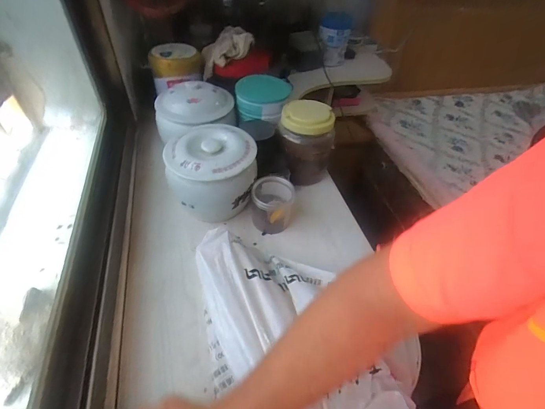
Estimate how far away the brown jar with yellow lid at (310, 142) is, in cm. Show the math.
Edge pixels: (307, 99), (305, 186)
Real span ≈ 20.4 cm
Apparent span = √((307 - 305)² + (186 - 99)²) = 87 px
Focal length ≈ 310 px
Depth = focal length × real span / apparent span = 310 × 20.4 / 87 = 72.7 cm
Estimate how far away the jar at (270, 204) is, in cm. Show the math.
Edge pixels: (271, 175), (271, 234)
Real span ≈ 12.4 cm
Apparent span = 234 - 175 = 59 px
Depth = focal length × real span / apparent span = 310 × 12.4 / 59 = 65.2 cm
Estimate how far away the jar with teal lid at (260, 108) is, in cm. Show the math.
Edge pixels: (263, 74), (263, 140)
Real span ≈ 16.0 cm
Apparent span = 140 - 74 = 66 px
Depth = focal length × real span / apparent span = 310 × 16.0 / 66 = 75.2 cm
